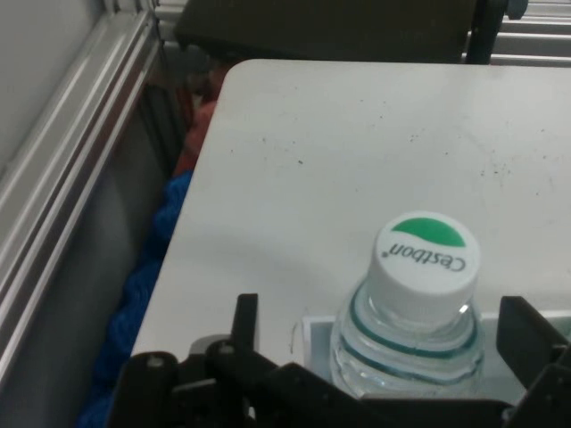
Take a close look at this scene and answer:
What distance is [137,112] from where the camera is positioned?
786 millimetres

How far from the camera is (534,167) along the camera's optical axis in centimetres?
43.0

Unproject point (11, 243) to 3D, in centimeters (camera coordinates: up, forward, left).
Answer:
(-2.7, 47.9, 24.2)

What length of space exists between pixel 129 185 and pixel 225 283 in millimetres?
469

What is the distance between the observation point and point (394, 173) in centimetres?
43.6

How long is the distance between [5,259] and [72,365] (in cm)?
25.2

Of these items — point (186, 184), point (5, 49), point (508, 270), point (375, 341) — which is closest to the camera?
point (375, 341)

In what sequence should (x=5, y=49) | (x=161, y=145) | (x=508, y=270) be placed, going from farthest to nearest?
(x=161, y=145), (x=5, y=49), (x=508, y=270)

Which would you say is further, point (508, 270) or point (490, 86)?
point (490, 86)

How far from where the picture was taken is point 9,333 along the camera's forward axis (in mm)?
453

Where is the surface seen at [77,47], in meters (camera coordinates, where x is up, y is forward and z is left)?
(0.200, 0.655, 0.251)

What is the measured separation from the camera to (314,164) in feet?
1.473

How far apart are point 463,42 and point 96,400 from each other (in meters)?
0.540

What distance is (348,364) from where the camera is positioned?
0.201 m

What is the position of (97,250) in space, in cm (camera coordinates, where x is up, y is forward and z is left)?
(-4.9, 71.7, 24.9)

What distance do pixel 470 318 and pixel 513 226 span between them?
0.779ft

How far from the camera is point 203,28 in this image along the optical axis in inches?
24.17

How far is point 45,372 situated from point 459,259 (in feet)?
1.887

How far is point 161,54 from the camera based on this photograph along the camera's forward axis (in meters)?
0.720

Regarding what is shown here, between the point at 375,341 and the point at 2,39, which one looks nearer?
the point at 375,341

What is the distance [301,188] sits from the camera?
1.422 ft

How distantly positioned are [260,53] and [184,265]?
298 mm
